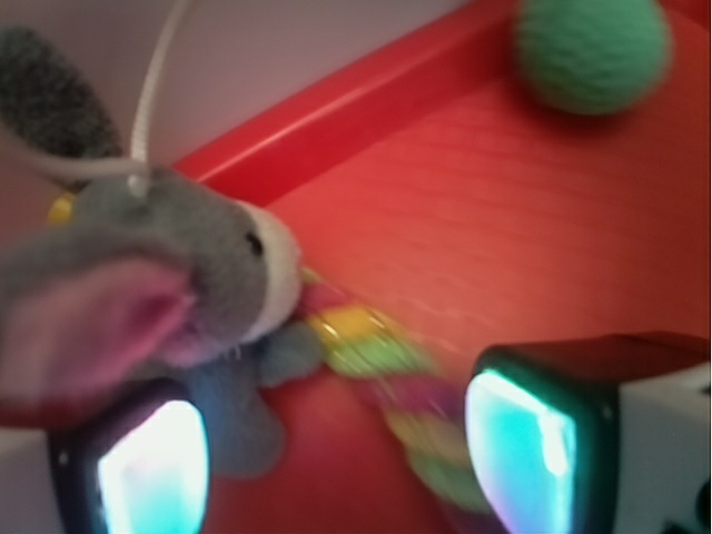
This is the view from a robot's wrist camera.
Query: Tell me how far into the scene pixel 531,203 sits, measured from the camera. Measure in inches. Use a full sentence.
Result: Pixel 531,203 sits 3.9 inches from the camera.
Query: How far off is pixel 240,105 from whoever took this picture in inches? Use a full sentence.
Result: From where the picture was taken, pixel 240,105 is about 3.9 inches away.
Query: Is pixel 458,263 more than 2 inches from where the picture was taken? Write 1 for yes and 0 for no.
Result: 1
